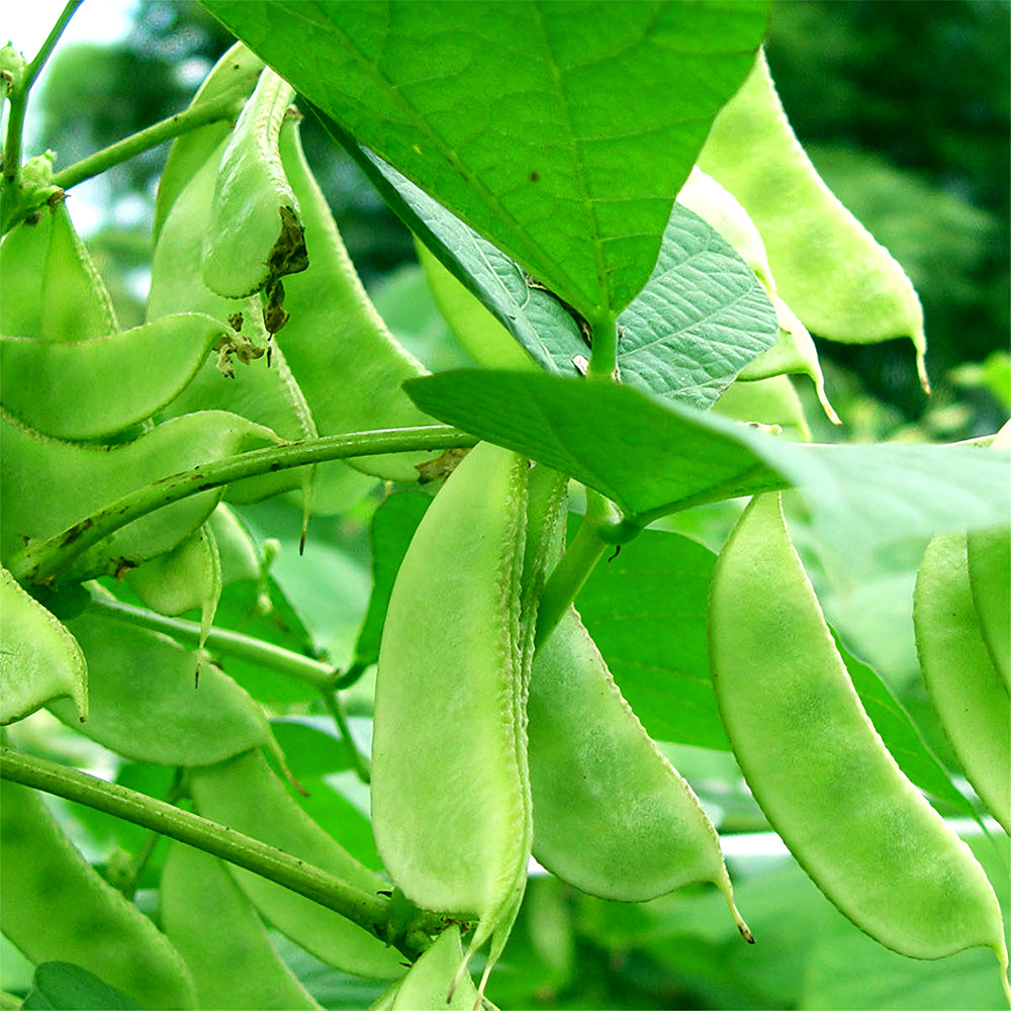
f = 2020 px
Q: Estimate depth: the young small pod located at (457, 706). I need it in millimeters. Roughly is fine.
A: 303mm.
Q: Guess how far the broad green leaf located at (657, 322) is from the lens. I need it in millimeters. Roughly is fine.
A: 345mm.
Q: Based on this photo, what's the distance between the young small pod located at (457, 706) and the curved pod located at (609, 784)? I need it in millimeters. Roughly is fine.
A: 41mm.
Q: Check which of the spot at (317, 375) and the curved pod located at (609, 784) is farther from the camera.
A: The spot at (317, 375).
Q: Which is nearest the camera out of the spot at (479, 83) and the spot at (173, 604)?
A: The spot at (479, 83).
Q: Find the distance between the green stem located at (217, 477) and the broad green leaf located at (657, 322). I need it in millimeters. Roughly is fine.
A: 80mm.
